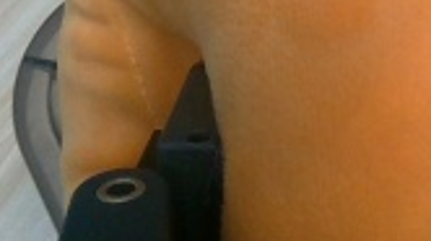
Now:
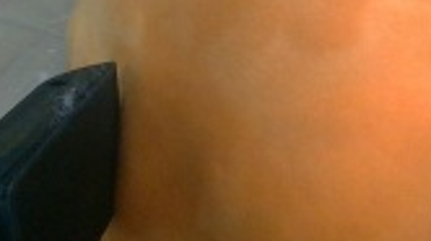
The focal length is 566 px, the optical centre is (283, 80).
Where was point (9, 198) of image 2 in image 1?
on the gripper
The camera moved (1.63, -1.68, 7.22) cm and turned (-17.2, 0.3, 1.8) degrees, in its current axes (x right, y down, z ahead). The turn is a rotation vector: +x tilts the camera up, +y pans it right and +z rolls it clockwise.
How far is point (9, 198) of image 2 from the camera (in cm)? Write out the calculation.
Match in image 1: it moves with the camera, so can't triangulate
Depth by eye ~ 6.5 cm
